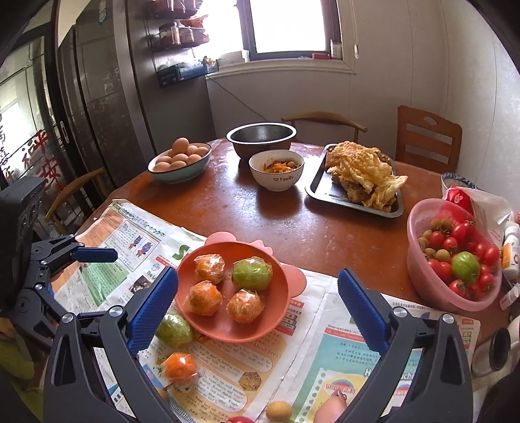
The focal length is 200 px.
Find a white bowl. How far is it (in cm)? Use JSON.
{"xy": [271, 181], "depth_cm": 37.6}
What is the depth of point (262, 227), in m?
0.341
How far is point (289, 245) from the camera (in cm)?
30.5
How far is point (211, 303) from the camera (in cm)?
20.5
